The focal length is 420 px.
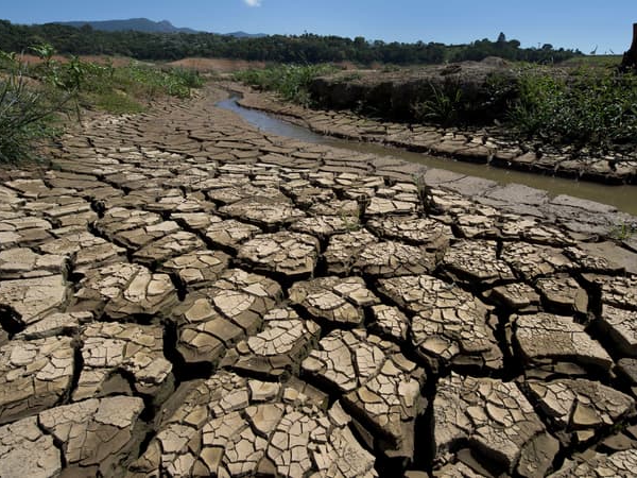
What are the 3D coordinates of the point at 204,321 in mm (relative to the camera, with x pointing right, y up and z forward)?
(-417, -302, 1544)

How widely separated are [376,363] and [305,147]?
125 inches

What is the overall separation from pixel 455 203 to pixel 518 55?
20.5m

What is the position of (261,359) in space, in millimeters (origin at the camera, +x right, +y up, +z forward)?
(-185, -396, 1374)

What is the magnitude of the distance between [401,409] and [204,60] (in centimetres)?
3256

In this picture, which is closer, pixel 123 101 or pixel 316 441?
pixel 316 441

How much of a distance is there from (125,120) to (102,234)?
3859 millimetres

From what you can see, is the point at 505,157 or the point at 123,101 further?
the point at 123,101

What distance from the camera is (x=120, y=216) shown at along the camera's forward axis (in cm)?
238

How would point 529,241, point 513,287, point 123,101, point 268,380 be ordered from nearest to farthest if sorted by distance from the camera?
point 268,380
point 513,287
point 529,241
point 123,101

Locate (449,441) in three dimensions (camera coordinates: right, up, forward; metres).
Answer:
(0.35, -0.54, 1.11)

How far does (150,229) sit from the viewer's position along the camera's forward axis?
2225 mm

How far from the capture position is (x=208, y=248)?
6.81ft

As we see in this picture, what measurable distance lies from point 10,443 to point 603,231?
2768 millimetres

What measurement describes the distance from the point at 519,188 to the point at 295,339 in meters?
2.38

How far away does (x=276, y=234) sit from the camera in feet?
7.20

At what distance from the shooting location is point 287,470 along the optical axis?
3.37 ft

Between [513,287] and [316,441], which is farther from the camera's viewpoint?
[513,287]

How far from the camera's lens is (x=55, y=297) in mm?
1638

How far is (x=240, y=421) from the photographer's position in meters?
1.16

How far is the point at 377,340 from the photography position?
1470 millimetres

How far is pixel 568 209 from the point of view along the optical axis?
2.63 metres

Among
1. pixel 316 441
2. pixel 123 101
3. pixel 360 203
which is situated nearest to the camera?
pixel 316 441
